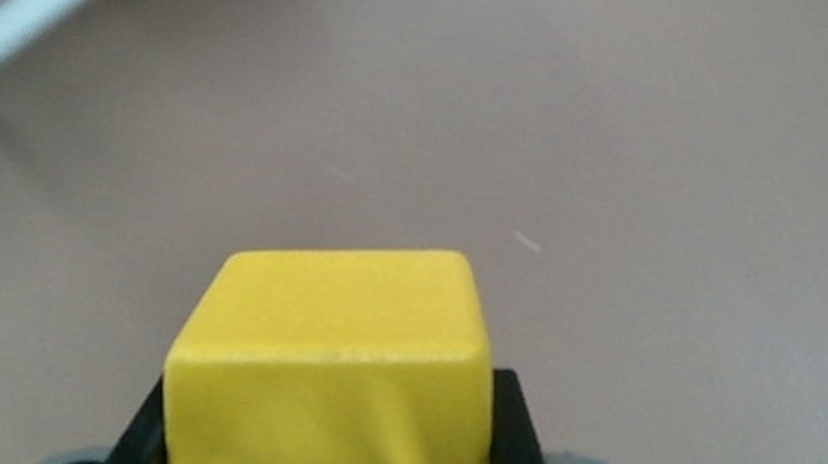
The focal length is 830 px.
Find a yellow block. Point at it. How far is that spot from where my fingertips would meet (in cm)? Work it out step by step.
Where the fingertips would meet: at (346, 413), depth ~ 16.4 cm
Yellow block: at (326, 388), depth ~ 13.5 cm
Forward = object depth - fingertip depth = 13.5 - 16.4 = -2.9 cm
Right of the fingertips ~ -0.1 cm
Down from the fingertips ~ -1.5 cm
Total distance = sqrt(forward**2 + right**2 + down**2) = sqrt((-2.9)**2 + (-0.1)**2 + (-1.5)**2) = 3.3 cm
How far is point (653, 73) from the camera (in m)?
0.424
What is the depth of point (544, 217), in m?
0.431
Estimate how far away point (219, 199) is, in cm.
43.1
